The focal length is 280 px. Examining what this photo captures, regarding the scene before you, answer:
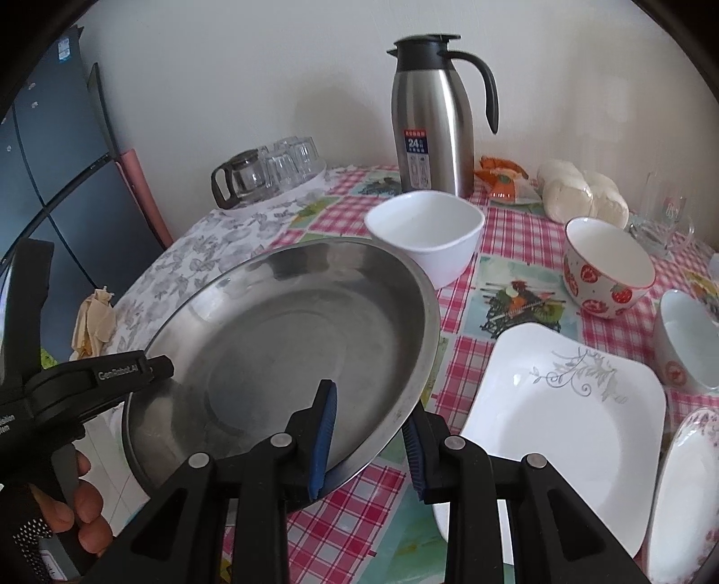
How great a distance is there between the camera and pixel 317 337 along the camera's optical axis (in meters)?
0.190

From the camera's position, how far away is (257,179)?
536mm

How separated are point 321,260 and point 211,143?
875mm

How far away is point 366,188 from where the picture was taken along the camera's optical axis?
0.477 meters

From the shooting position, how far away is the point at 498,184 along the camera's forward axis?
1.126ft

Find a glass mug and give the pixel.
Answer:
(665, 216)

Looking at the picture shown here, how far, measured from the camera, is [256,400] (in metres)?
0.169

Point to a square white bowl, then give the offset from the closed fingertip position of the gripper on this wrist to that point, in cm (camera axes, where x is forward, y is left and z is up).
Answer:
[427, 234], offset (18.7, -7.5, 13.6)

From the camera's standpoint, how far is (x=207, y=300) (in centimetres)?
22.5

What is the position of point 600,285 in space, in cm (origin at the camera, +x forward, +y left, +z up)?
(17.5, -20.7, 2.7)

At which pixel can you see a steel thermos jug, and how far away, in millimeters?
(432, 117), 306 millimeters

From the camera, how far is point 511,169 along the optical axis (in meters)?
0.370

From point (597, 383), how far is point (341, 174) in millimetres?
600

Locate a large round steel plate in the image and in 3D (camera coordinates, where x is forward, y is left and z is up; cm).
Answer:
(288, 342), at (19.4, 5.5, -1.8)

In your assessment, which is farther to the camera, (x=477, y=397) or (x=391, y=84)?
(x=391, y=84)

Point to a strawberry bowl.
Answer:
(607,270)

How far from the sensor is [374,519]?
0.146m

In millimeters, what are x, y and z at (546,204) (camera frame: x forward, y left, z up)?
(309, -260, 161)

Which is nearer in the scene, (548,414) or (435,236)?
(548,414)

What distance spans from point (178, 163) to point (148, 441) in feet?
3.823

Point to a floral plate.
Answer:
[688,499]

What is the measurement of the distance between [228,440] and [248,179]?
0.567 metres
